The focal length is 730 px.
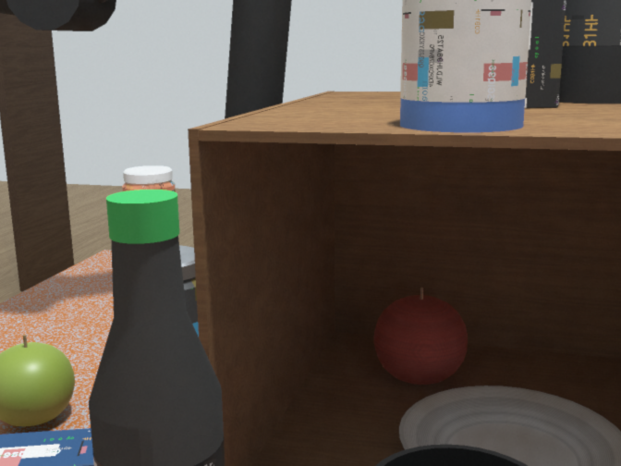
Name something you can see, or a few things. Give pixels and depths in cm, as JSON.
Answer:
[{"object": "bottle", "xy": [152, 349], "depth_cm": 30.9}]

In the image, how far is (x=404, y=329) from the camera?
60.1 cm

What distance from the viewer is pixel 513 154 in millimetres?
660

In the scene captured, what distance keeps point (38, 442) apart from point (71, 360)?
0.223 m

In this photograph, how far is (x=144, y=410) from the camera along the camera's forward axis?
12.07 inches

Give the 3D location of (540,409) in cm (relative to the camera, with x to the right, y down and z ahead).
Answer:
(17.7, 13.5, 56.2)

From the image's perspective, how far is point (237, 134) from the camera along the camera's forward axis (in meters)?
0.386

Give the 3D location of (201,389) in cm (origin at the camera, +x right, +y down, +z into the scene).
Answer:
(-4.8, 6.9, 32.0)

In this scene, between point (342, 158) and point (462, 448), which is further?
point (342, 158)

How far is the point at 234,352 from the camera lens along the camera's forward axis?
0.465 m

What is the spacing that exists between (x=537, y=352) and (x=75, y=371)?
0.436 m

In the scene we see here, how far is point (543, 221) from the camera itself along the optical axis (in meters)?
0.667

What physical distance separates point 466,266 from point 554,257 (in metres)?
0.081

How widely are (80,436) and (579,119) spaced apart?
0.377 metres

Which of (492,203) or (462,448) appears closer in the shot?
(462,448)

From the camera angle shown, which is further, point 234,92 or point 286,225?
point 234,92

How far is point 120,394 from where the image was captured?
0.309 meters

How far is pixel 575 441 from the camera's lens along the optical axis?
52.6cm
